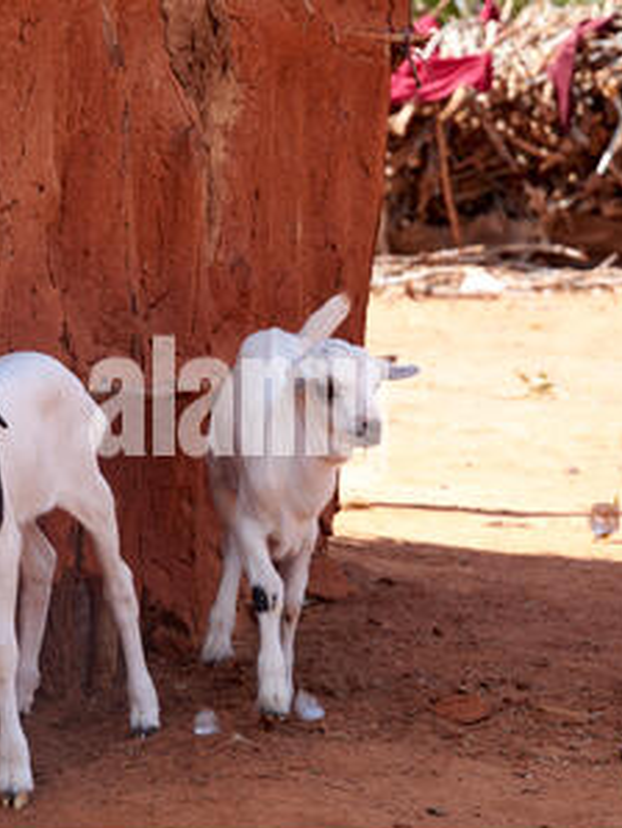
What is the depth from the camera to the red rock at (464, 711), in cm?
620.3
